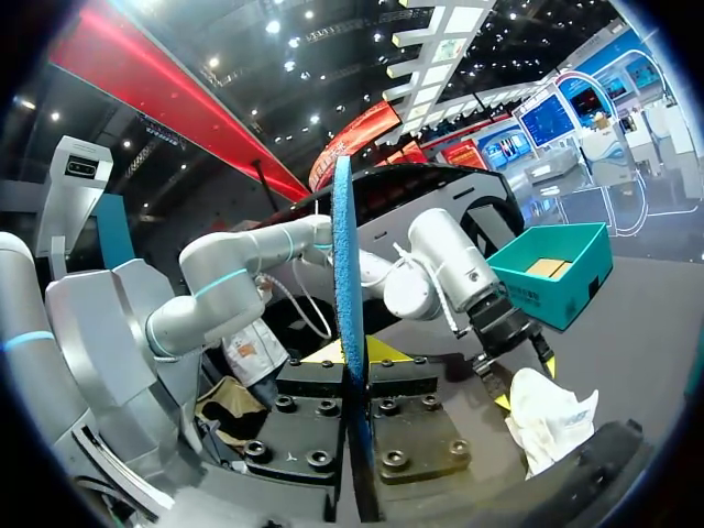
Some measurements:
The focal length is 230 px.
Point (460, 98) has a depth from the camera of 6.30 meters.
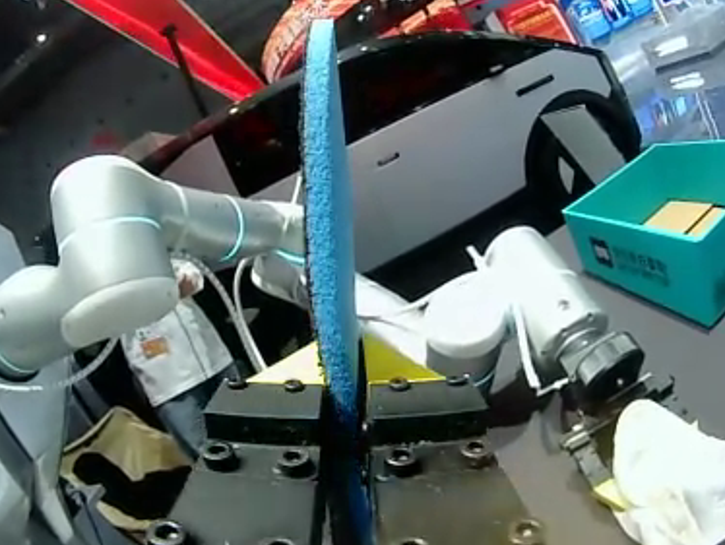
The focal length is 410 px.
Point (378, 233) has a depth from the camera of 2.70 meters.
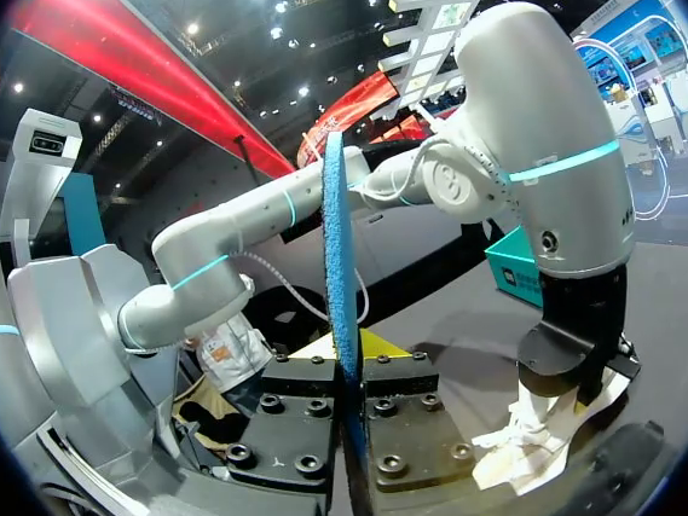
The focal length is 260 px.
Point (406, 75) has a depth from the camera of 5.96 meters.
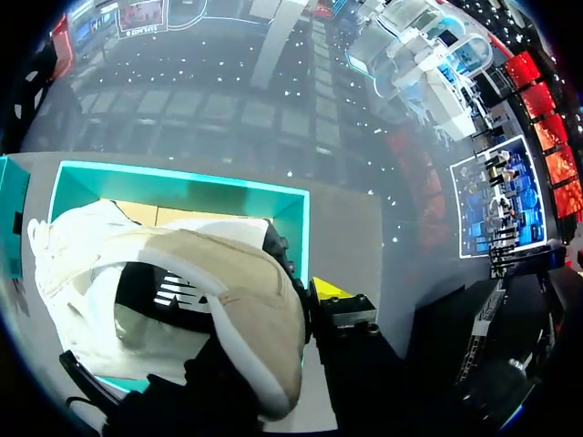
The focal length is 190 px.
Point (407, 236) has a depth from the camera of 0.50 meters.
